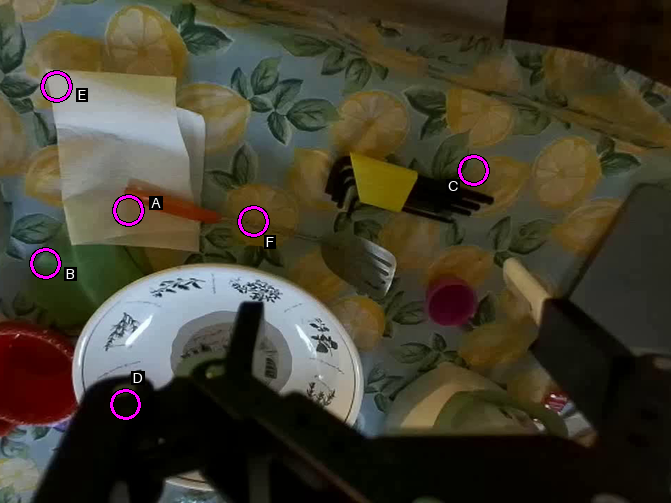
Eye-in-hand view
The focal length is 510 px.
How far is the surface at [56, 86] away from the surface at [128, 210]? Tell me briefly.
Approximately 0.138 m.

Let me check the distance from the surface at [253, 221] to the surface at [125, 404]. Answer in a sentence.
That's roughly 0.477 m.

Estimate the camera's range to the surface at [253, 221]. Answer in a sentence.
It's roughly 0.569 m from the lens.

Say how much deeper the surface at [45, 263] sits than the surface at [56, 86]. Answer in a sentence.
The surface at [45, 263] sits 0.079 m further back.

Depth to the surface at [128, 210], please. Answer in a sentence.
That's 0.542 m.

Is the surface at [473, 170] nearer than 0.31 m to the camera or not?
No.

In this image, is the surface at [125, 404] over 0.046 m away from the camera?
Yes.

